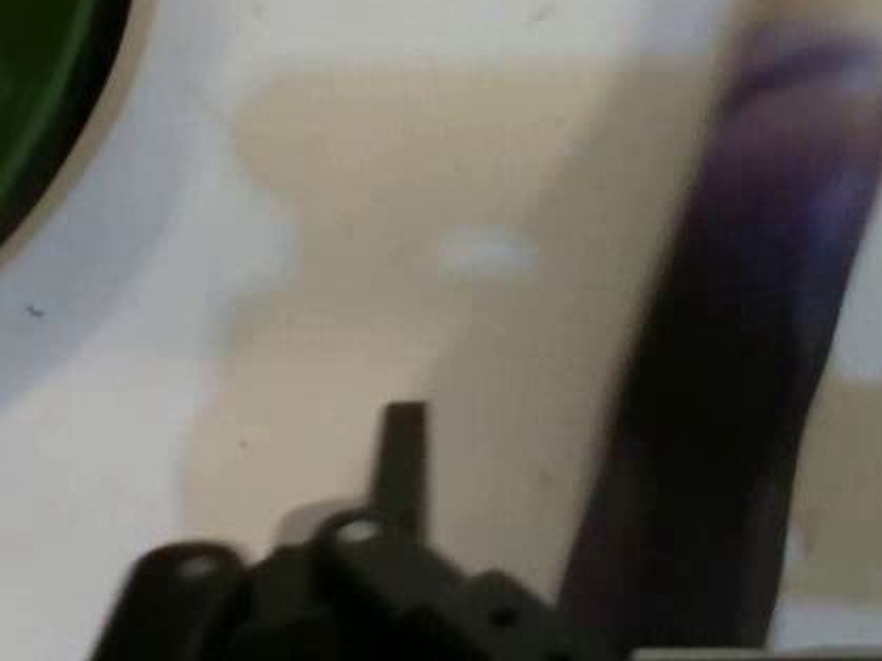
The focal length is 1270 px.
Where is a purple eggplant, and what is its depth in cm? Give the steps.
Location: (678, 544)
Edge pixels: (680, 222), (851, 268)
Size in the image = √((851 − 680)² + (268 − 222)²) = 177 px
Real size ≈ 3.1 cm
Distance = focal length × real size ÷ size in the image = 1270 × 3.1 ÷ 177 = 22.2 cm
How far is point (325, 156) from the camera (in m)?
0.235
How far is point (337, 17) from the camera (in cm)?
22.8
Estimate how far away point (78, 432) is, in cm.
25.2
